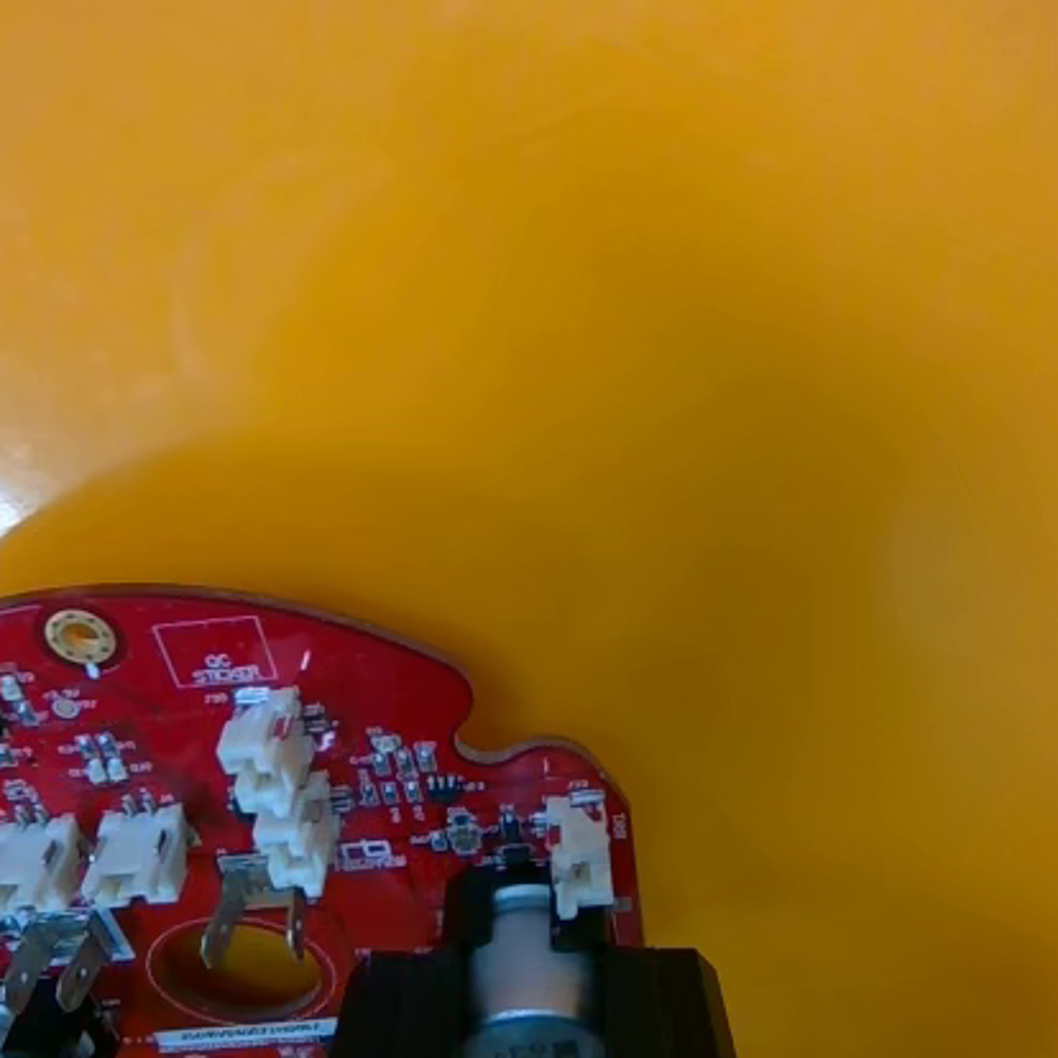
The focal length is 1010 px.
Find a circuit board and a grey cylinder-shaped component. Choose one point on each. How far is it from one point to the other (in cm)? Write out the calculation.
Circuit board: at (134, 709), depth: about 9.2 cm
Grey cylinder-shaped component: at (532, 1015), depth: about 9.1 cm
Gap across the image: about 4.6 cm
Depth gap = 9.2 - 9.1 = 0.1 cm
Total distance = sqrt(gap across the image^2 + depth gap^2) = sqrt(4.6^2 + 0.1^2) = 4.6 cm
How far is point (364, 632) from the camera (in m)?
0.088
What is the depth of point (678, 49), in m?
0.082
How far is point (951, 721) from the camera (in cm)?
10.7
